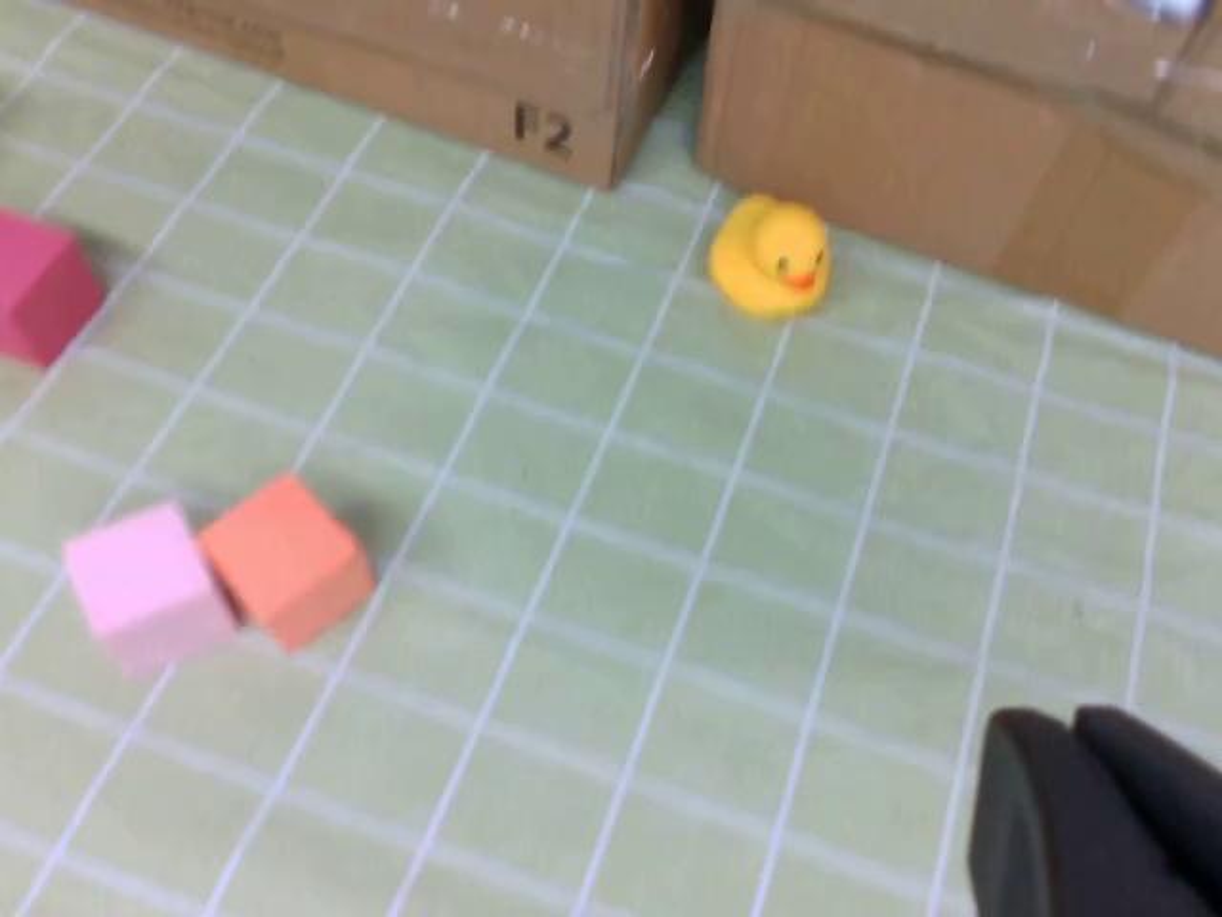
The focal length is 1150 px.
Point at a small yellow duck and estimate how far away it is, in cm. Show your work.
Pixel: (770, 256)
Opposite edges: (713, 242), (827, 274)
Size in the image = sqrt((827 - 713)^2 + (274 - 242)^2) = 118 px
Real size: about 4.6 cm
Distance = focal length * real size / size in the image = 1150 * 4.6 / 118 = 44.8 cm
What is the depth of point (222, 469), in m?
0.397
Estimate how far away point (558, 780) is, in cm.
35.0
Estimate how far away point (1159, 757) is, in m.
0.102
